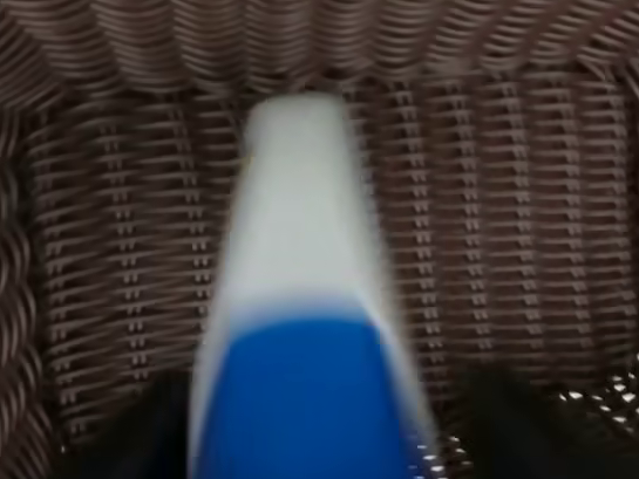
Query: Which way to the dark brown basket at 107,226 from the tool tip, left or right?
1. left 2. right
Result: 1
Query: how far ahead along the gripper direction is the dark brown basket at 107,226
1. 0.125 m 2. 0.061 m 3. 0.030 m
Result: 1
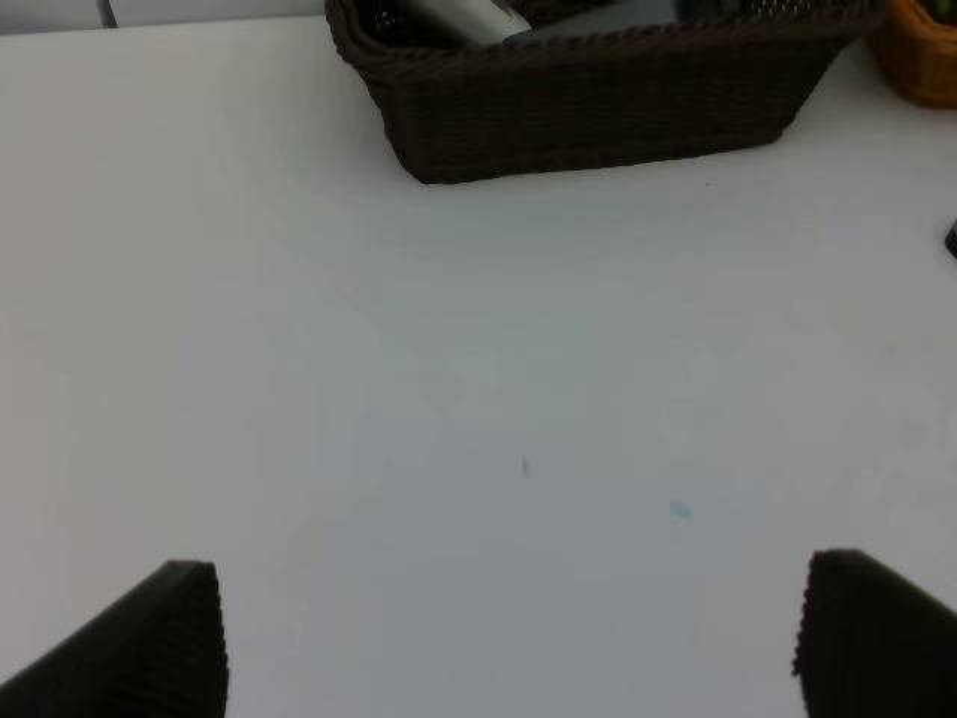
Query: Which way to the dark brown basket at 598,106 from the tool tip, left or right?
1. left 2. right
Result: 2
Query: how far ahead along the gripper direction is the dark brown basket at 598,106
1. 0.419 m 2. 0.277 m
Result: 1
